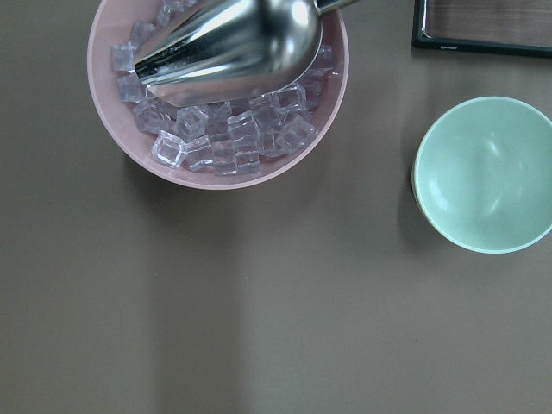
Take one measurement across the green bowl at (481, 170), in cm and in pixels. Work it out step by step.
Real size ≈ 13.2 cm
Edges: (482, 97), (482, 252)
Apparent size = 252 − 97 = 155 px
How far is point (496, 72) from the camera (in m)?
0.394
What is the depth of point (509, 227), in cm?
36.2
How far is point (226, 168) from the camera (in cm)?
34.6
